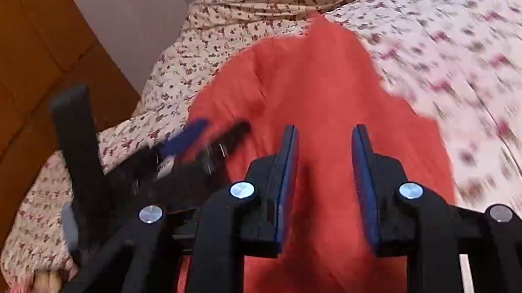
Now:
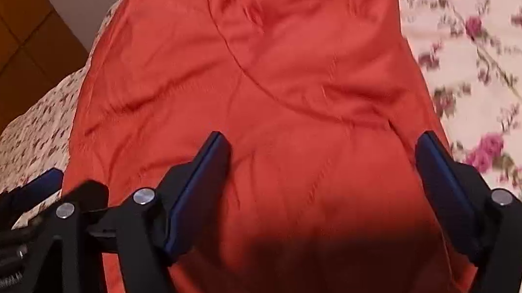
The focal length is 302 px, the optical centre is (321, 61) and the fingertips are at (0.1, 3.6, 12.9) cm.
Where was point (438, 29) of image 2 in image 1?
[478, 131]
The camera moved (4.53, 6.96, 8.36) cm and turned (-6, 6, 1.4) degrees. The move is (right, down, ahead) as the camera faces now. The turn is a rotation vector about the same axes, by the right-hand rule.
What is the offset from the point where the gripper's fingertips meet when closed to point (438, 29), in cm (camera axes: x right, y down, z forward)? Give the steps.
Same point in image 1: (478, 131)
Lens distortion: too large to triangulate
Estimated depth ≈ 25.3 cm
Right of the camera ≈ 10.4 cm
Down from the camera ≈ -2.8 cm
Offset = (right, down, depth) - fingertips = (10.4, -2.8, 25.3) - (0.1, 3.6, 12.9) = (10.3, -6.4, 12.4) cm
Between the fingers? no
